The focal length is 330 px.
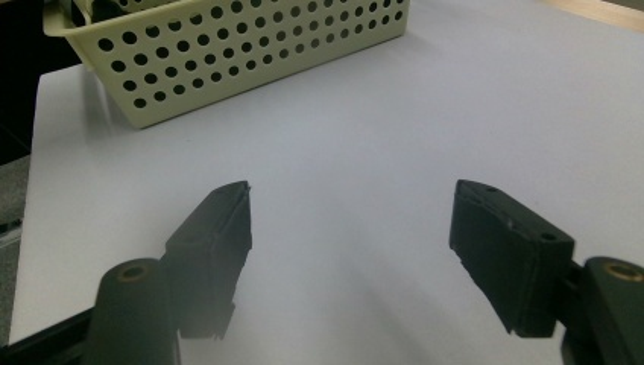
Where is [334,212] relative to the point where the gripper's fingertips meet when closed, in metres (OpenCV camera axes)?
(-0.001, 0.011, 0.080)

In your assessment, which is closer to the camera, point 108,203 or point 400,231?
point 400,231

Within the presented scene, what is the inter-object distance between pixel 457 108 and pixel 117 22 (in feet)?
0.787

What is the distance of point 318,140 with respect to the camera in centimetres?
23.6

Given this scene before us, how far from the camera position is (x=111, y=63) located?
8.88 inches

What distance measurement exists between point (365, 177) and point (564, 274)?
0.144 m

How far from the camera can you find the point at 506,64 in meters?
0.279

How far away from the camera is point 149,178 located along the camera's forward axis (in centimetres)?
22.5

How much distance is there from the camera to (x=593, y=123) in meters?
0.221

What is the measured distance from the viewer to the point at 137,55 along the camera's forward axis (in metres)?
0.230

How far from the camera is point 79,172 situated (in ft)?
0.776

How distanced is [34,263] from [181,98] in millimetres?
146

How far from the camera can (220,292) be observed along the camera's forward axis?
7.4 centimetres

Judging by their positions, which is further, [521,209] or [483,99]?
[483,99]

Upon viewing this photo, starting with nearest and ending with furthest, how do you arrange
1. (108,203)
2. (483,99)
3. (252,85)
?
(108,203), (483,99), (252,85)

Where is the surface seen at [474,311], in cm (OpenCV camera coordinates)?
(6.9, 5.8, 14.7)

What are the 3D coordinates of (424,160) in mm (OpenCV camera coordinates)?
(67, -14, 213)

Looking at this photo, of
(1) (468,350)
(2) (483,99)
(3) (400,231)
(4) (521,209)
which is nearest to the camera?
(4) (521,209)

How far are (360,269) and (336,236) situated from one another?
24 millimetres

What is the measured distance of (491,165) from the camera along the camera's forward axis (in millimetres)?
205

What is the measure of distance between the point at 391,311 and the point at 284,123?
0.157 meters

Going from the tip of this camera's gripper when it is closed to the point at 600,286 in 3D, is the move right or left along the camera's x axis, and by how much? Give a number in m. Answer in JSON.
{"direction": "right", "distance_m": 0.041}

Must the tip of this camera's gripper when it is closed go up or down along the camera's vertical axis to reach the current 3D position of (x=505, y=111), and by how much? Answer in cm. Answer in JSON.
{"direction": "up", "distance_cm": 5.8}

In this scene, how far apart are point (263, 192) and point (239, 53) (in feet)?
0.405

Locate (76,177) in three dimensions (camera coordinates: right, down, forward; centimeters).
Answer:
(-17.4, -0.3, 23.4)

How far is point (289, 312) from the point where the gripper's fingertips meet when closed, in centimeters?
7.3

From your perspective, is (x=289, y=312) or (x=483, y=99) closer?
(x=289, y=312)
